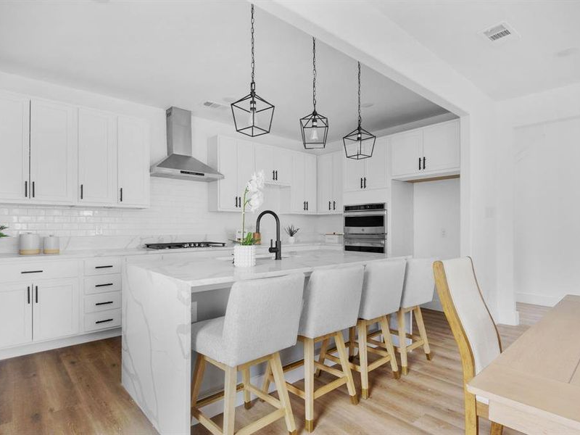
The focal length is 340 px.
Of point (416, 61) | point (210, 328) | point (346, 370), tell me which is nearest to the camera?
point (210, 328)

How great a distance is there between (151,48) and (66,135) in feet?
4.67

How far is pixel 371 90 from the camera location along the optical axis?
3.99 metres

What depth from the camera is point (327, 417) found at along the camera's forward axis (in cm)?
212

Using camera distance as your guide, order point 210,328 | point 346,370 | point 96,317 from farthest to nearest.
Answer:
point 96,317 → point 346,370 → point 210,328

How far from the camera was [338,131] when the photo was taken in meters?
5.67

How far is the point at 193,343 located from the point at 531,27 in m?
3.38

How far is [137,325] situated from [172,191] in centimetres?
277

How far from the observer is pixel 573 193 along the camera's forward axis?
16.3 feet

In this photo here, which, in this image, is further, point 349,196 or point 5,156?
point 349,196

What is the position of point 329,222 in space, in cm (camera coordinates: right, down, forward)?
(73, 9, 642)

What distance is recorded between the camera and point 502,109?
4.32 m

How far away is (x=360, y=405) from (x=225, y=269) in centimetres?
126

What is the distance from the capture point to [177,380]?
5.71 ft

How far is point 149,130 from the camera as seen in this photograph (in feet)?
13.9

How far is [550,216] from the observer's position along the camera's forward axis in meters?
5.18

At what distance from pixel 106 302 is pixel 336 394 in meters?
2.55

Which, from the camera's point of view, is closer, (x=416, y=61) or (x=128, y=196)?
(x=416, y=61)

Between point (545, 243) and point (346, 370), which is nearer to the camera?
point (346, 370)

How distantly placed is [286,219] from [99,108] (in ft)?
10.9

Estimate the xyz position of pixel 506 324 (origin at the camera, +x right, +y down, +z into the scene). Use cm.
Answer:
(258, 128, 418)

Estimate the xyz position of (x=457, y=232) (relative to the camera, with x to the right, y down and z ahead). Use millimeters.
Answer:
(2300, 205, 4815)

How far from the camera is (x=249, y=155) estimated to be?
5.20m
